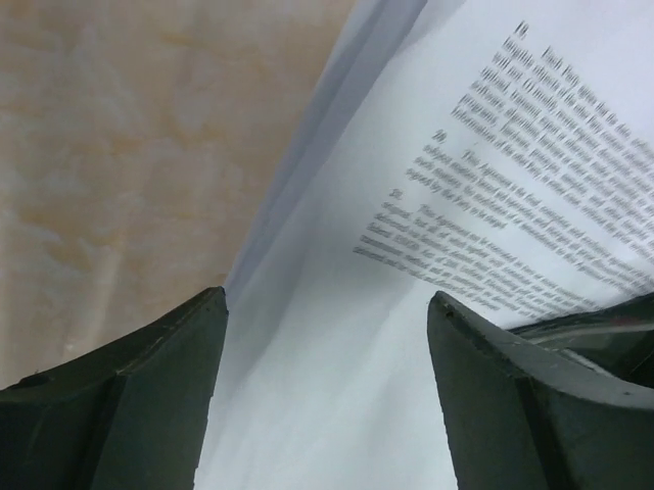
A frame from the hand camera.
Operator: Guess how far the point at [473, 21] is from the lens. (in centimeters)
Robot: ~13.0 centimeters
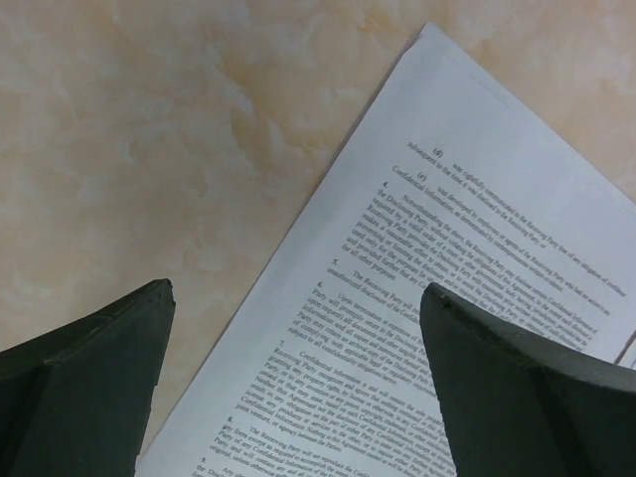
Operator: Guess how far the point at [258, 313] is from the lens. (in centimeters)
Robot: ~20.0 centimeters
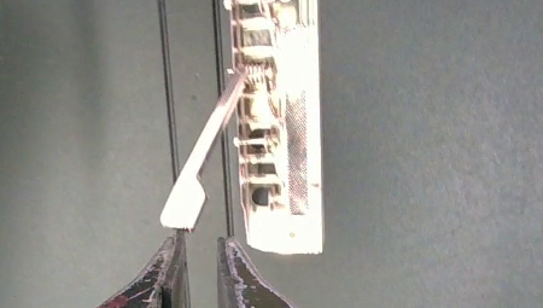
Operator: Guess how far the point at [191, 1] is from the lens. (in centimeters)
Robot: ~18.8 centimeters
